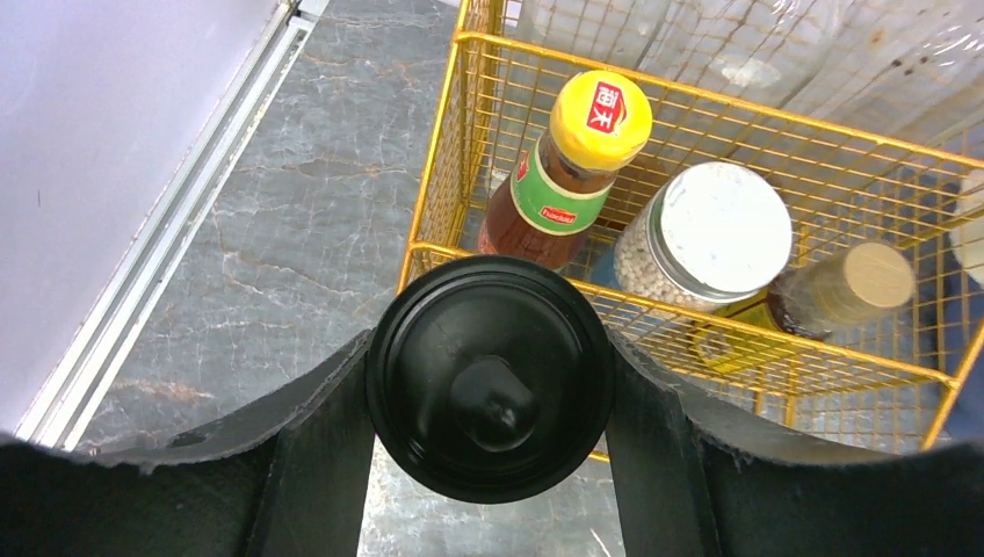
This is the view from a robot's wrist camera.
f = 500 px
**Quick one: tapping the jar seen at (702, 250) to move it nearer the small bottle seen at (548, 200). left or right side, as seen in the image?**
Right.

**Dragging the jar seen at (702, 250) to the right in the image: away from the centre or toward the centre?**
Away from the centre.

